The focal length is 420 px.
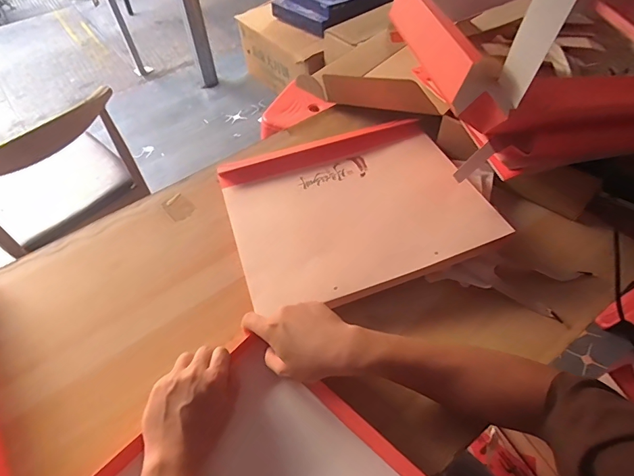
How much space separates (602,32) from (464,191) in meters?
0.373

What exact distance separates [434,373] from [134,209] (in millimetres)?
538

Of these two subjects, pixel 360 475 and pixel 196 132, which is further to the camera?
pixel 196 132

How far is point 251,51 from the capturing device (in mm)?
2228

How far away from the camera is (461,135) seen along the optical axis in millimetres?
698

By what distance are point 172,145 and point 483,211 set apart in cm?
176.1

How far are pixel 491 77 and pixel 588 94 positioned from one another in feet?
0.494

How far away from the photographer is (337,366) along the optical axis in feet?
1.482

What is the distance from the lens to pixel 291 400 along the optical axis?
1.658 feet

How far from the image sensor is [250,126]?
207.4 centimetres

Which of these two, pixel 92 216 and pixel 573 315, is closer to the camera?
pixel 573 315

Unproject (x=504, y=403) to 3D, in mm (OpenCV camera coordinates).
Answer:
(196, 173, 438)

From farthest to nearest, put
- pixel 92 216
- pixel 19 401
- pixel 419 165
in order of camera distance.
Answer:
1. pixel 92 216
2. pixel 419 165
3. pixel 19 401

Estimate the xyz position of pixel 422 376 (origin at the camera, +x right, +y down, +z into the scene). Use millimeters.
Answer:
(115, 152, 458)

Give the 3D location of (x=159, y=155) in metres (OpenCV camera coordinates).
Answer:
(-0.742, -0.391, 1.977)

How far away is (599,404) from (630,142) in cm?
39.2

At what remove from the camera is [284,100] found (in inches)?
54.70

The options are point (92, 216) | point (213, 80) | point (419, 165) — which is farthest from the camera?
point (213, 80)

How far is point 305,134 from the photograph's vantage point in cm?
81.6

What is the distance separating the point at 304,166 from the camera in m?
0.729

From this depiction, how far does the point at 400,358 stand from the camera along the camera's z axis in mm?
449

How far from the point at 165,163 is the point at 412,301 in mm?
1656

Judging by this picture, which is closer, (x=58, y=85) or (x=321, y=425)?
(x=321, y=425)
